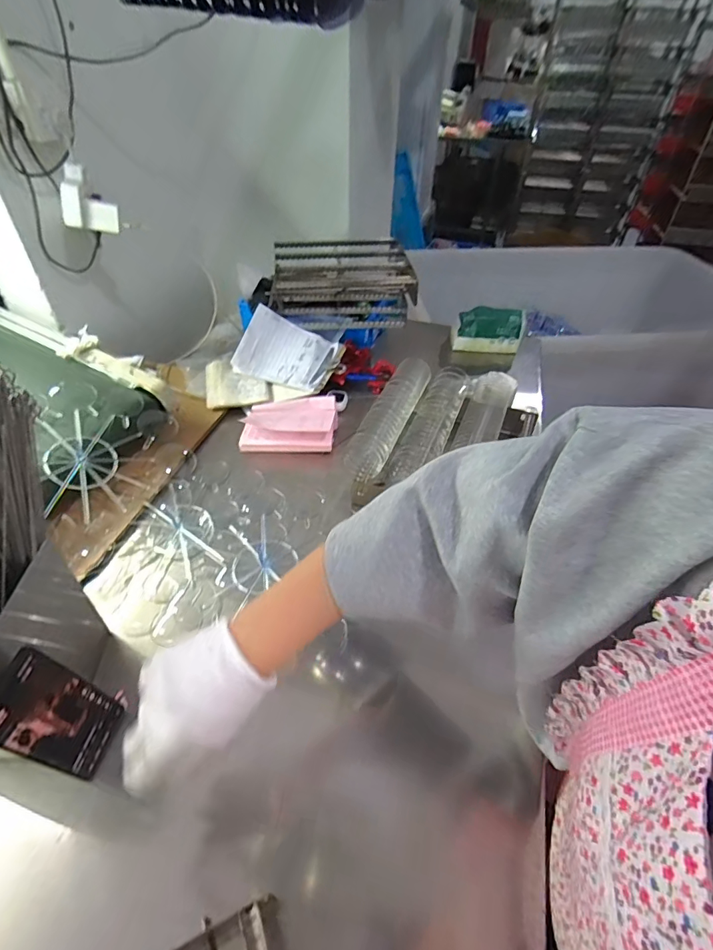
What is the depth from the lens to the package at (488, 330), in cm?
117.2
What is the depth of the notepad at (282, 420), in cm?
91.4
